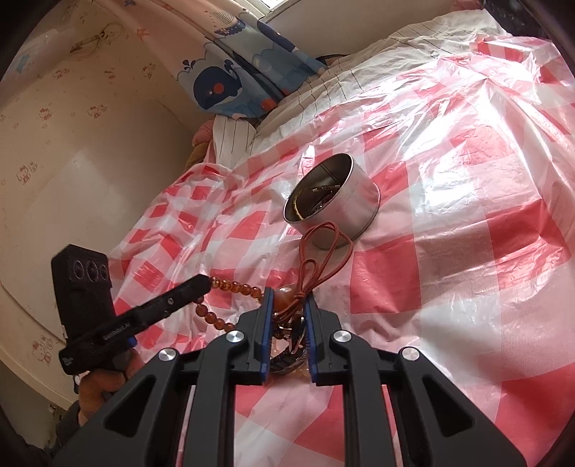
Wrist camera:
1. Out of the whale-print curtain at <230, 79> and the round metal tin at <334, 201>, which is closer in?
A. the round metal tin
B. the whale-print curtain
A. the round metal tin
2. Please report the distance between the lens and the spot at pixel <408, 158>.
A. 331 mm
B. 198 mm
B. 198 mm
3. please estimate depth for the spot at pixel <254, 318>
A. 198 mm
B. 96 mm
B. 96 mm
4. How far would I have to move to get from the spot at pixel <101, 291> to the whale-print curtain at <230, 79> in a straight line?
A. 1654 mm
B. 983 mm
B. 983 mm
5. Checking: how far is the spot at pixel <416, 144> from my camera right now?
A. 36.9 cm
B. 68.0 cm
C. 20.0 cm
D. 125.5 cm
C. 20.0 cm
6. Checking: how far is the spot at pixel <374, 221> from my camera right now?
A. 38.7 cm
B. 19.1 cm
B. 19.1 cm
